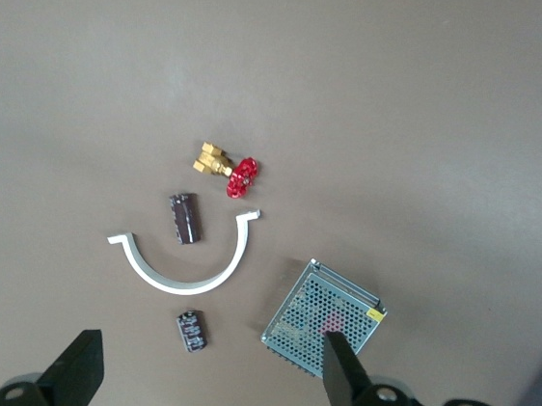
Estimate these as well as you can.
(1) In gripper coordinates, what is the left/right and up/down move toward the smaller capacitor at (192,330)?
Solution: The alignment correction needed for the smaller capacitor at (192,330) in the end effector's frame is 4.8 cm left and 12.1 cm down.
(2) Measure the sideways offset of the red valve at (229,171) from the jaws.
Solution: Taken left-right from the claw, the red valve at (229,171) is located 0.1 cm right.
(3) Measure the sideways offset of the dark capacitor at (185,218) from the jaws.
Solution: Taken left-right from the claw, the dark capacitor at (185,218) is located 5.3 cm left.
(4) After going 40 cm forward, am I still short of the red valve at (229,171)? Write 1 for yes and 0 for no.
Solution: 0
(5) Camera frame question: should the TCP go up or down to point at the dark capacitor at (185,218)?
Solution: Seen from the hand camera, aiming at the dark capacitor at (185,218) calls for a shift up.
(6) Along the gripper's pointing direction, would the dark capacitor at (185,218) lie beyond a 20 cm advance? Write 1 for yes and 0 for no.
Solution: 1
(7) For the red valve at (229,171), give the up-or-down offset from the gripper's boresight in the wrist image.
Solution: The vertical component of the red valve at (229,171)'s offset from the gripper axis, in the wrist image, is 8.4 cm up.
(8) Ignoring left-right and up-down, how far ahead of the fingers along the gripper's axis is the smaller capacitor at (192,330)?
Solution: Measured along the approach axis, the fingertips are short of the smaller capacitor at (192,330) by 31.1 cm.
